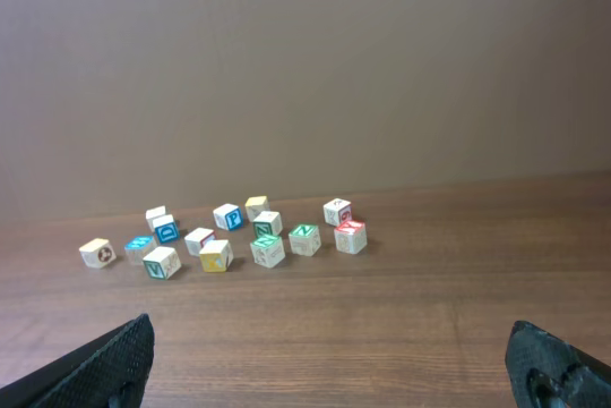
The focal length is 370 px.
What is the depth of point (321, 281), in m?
0.424
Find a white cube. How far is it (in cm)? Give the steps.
Pixel: (96, 251)
Edges: (91, 241), (103, 266)
Apparent size = √((103 − 91)² + (266 − 241)²) = 28 px
True size ≈ 3.9 cm
Depth = focal length × true size ÷ apparent size = 370 × 3.9 ÷ 28 = 51.5 cm
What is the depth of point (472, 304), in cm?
35.7
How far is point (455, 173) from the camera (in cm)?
61.1
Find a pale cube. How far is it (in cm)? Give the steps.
Pixel: (304, 238)
Edges: (304, 224), (304, 255)
Apparent size = 255 − 224 = 31 px
True size ≈ 4.0 cm
Depth = focal length × true size ÷ apparent size = 370 × 4.0 ÷ 31 = 47.7 cm
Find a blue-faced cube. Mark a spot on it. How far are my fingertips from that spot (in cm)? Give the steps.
Where the fingertips would meet: pixel (329, 338), depth ≈ 9.5 cm
Blue-faced cube: pixel (144, 244), depth ≈ 50.8 cm
Forward = object depth − fingertip depth = 50.8 − 9.5 = 41.3 cm
Right of the fingertips ≈ -25.8 cm
Down from the fingertips ≈ 2.2 cm
Distance = √(forward² + right² + down²) = √(41.3² + (-25.8)² + 2.2²) = 48.7 cm
